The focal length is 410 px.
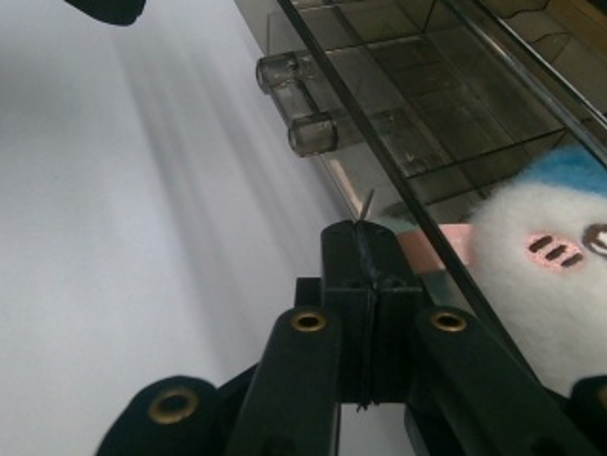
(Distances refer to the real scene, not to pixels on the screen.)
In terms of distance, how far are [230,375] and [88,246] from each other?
0.272 ft

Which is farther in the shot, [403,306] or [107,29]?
[107,29]

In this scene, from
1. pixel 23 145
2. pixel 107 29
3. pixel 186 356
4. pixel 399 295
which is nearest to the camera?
pixel 399 295

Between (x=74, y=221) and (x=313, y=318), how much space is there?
0.153 m

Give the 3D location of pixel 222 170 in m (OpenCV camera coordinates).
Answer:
(-0.040, -0.029, 0.207)

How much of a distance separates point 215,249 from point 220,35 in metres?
0.153

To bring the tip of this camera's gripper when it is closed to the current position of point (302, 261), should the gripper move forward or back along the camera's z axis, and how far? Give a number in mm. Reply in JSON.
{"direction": "forward", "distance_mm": 73}

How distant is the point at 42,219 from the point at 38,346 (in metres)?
0.057

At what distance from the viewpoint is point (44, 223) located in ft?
0.597

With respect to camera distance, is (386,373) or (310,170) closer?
(386,373)

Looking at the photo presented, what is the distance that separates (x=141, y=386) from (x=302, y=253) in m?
0.083

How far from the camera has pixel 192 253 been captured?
0.596ft

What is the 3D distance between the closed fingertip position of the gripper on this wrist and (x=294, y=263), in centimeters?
7.5

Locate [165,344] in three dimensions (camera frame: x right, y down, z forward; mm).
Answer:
(-53, 45, 161)

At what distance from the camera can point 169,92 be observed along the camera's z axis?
231mm

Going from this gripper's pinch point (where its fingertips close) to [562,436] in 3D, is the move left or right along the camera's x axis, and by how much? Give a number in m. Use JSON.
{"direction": "right", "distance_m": 0.016}

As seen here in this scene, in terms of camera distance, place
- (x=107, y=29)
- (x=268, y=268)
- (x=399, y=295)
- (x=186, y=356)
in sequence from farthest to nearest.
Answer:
1. (x=107, y=29)
2. (x=268, y=268)
3. (x=186, y=356)
4. (x=399, y=295)

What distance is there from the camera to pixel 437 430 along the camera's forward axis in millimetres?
65

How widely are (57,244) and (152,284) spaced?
4.5 centimetres

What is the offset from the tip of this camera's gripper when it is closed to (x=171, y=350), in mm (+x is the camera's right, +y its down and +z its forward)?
(-64, 40, 48)

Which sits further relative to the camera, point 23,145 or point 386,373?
point 23,145

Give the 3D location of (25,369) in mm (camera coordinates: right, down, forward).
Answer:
(-100, 51, 151)

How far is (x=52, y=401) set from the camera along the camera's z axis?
14.7 cm

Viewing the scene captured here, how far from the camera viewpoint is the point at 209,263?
0.180m

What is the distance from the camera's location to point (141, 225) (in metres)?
0.186

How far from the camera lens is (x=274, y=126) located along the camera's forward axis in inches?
8.91

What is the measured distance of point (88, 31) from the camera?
249 mm
